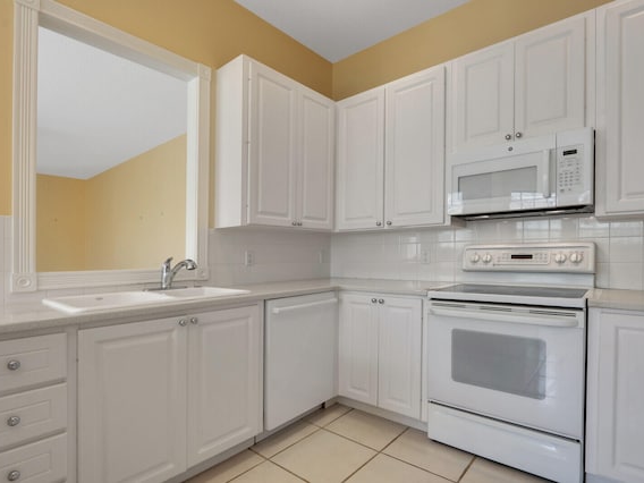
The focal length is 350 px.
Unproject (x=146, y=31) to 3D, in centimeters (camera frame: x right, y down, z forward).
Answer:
(-103, -123, 208)

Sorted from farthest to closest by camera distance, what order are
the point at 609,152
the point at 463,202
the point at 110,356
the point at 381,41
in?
the point at 381,41 → the point at 463,202 → the point at 609,152 → the point at 110,356

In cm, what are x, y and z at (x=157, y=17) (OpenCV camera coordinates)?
(-99, -134, 213)

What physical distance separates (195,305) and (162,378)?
34 cm

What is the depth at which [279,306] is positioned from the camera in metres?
2.07

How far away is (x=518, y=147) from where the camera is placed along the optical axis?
2.04 m

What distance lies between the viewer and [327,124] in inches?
111

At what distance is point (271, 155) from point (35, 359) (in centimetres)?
165

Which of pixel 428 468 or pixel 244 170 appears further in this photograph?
pixel 244 170

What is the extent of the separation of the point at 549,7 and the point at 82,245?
763cm

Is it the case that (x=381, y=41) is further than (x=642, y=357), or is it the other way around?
(x=381, y=41)

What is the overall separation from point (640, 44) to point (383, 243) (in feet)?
6.34

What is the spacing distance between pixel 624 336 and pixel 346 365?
1570mm

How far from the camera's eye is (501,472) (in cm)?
178

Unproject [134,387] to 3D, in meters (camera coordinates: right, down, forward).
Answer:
(-0.78, 0.61, 1.48)

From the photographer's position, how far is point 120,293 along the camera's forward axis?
6.30ft

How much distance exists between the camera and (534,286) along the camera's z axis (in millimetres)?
2207

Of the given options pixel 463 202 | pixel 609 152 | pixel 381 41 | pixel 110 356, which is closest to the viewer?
pixel 110 356

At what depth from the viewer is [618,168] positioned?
178 centimetres

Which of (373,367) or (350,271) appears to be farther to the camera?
(350,271)

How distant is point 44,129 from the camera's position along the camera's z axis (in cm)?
454

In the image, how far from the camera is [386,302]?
2.29 meters

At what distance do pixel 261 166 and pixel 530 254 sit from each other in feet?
5.97
